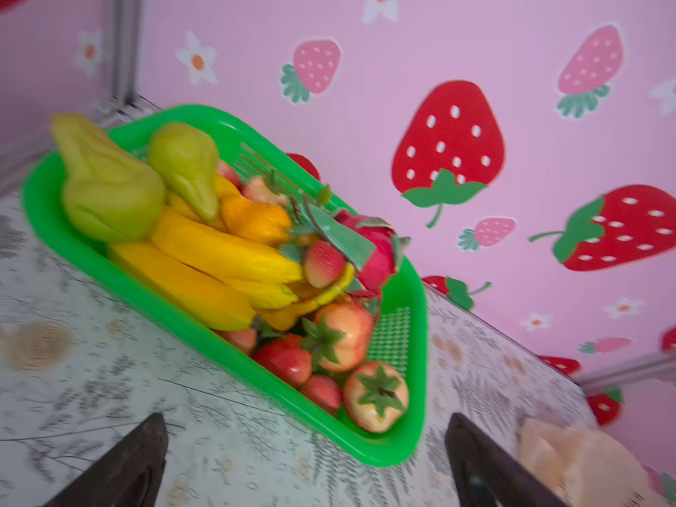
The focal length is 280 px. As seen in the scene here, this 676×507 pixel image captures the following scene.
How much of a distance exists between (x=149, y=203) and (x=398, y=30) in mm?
369

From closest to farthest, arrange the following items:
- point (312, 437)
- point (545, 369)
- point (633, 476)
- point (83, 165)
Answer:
point (83, 165) → point (312, 437) → point (633, 476) → point (545, 369)

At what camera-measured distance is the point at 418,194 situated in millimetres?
528

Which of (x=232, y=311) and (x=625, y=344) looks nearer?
(x=232, y=311)

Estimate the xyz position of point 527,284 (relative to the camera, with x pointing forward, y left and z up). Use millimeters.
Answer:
(632, -387, -62)

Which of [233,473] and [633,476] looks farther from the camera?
[633,476]

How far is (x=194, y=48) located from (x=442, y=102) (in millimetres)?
368

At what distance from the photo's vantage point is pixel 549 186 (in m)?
0.504

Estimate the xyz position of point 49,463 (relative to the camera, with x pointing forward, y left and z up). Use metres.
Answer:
(0.170, 0.202, -0.137)

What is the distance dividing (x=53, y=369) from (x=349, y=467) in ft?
0.954

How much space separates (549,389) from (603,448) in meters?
0.159

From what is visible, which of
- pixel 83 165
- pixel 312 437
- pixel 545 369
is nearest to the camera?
pixel 83 165

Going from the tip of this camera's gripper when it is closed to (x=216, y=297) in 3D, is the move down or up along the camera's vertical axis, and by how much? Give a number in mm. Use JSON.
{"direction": "up", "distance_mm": 21}

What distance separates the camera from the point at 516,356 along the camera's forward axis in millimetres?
666

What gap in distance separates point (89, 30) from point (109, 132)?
23.3 cm

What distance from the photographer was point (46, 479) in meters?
0.166

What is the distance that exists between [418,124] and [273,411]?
0.424m

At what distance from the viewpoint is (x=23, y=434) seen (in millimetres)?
170

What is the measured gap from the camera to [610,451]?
51.8 centimetres

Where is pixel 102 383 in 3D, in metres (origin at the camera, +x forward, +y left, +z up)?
(0.211, 0.197, -0.101)

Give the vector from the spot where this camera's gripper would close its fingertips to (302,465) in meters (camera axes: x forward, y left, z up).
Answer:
(0.182, 0.026, -0.144)

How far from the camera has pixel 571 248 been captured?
570mm

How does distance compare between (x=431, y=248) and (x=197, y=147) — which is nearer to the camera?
(x=197, y=147)

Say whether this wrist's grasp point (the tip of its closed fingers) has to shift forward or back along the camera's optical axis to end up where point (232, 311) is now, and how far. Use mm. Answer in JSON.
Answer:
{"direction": "forward", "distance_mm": 134}

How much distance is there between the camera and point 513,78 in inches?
16.40

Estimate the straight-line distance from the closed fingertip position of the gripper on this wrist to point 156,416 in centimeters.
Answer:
4.8

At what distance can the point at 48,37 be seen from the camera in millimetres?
291
